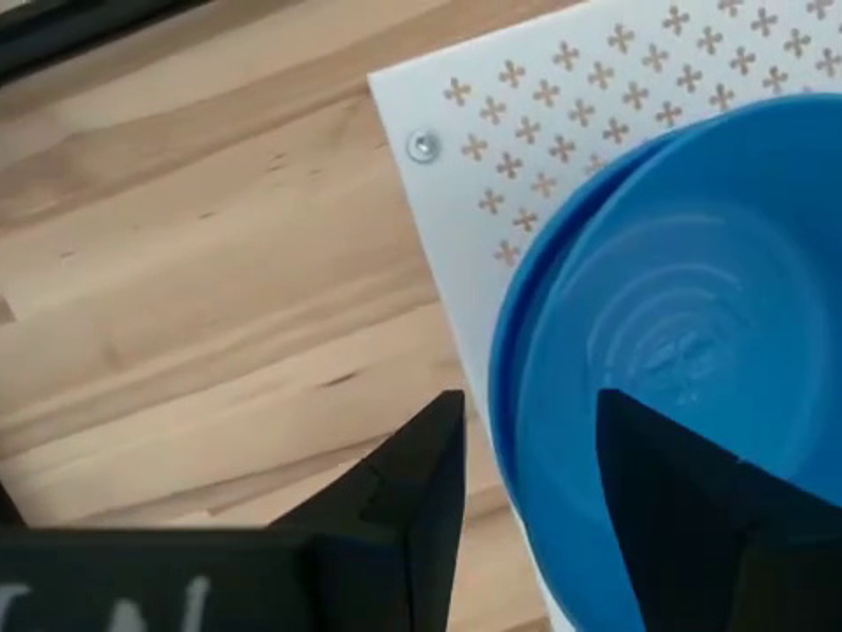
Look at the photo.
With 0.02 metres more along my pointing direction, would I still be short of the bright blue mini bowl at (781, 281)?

yes

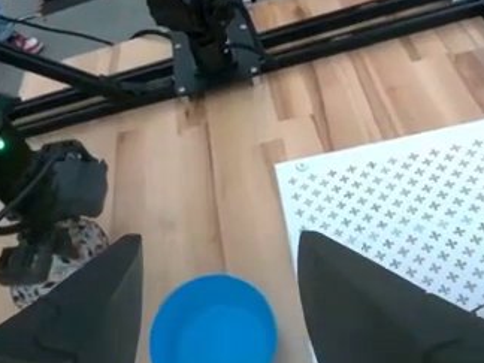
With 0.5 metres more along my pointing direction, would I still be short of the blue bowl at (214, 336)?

no

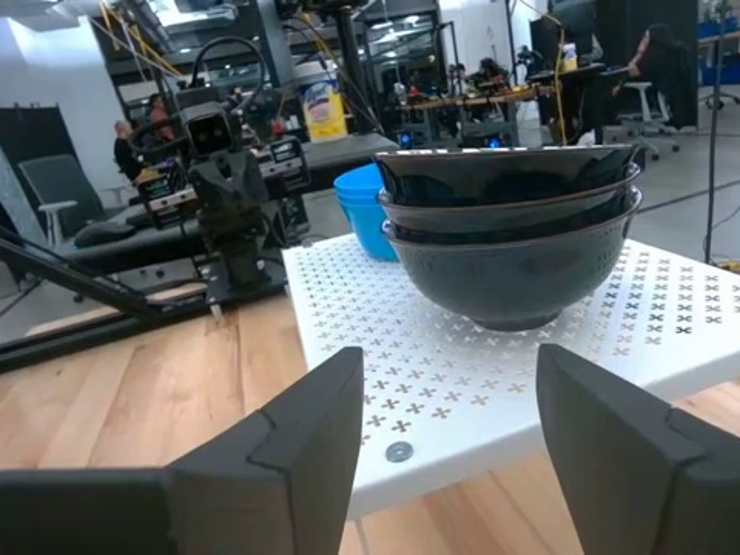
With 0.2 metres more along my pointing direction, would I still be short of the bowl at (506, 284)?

no

